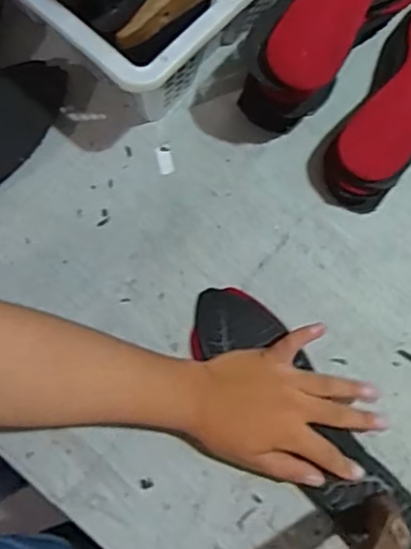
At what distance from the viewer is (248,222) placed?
579mm

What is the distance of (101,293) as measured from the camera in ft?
1.86

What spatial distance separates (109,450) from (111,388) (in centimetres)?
12.9

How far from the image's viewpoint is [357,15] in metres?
0.48

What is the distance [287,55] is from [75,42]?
156 mm

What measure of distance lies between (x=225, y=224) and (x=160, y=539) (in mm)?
258

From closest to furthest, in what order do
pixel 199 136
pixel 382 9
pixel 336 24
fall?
1. pixel 336 24
2. pixel 382 9
3. pixel 199 136

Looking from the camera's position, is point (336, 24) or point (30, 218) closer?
point (336, 24)

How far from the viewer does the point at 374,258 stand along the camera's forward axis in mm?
580

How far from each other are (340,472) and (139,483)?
0.16 m

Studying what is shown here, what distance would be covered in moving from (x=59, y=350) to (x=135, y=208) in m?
0.20

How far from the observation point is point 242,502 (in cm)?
54.8

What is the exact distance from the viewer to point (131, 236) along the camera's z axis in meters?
0.57

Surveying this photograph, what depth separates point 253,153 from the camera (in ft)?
1.93

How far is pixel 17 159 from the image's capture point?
22.36 inches

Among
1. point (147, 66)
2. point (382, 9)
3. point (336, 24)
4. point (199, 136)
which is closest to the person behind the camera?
point (147, 66)

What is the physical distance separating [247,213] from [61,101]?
20.5 centimetres

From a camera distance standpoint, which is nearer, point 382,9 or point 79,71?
point 382,9

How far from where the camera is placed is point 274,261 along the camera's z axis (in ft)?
1.89

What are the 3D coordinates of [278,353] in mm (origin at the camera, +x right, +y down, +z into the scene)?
(58, 60, 519)

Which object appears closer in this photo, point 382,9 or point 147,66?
point 147,66

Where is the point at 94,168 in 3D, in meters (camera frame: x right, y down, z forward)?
(-0.103, -0.098, 0.582)

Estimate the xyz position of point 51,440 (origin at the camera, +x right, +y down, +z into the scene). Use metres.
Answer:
(-0.122, 0.128, 0.539)
